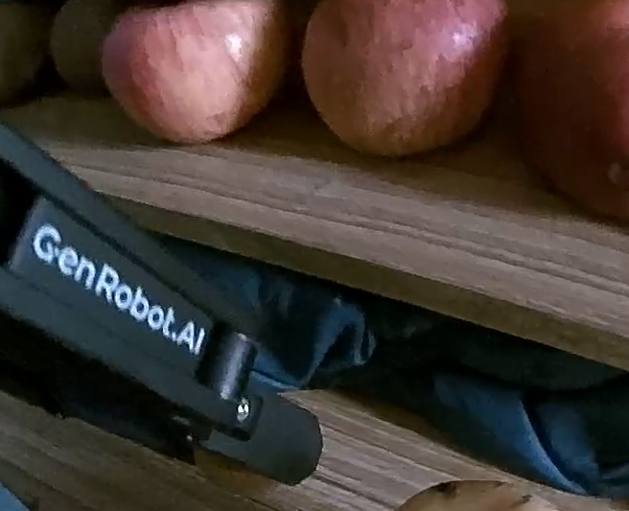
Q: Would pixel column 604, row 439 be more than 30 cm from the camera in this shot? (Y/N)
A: N
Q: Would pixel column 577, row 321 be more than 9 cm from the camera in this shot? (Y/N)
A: Y
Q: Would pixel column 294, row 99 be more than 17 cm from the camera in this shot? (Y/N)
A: Y
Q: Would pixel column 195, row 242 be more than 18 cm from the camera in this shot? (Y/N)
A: Y
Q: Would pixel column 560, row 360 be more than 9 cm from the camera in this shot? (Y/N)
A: Y
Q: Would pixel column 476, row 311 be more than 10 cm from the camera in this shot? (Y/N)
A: Y
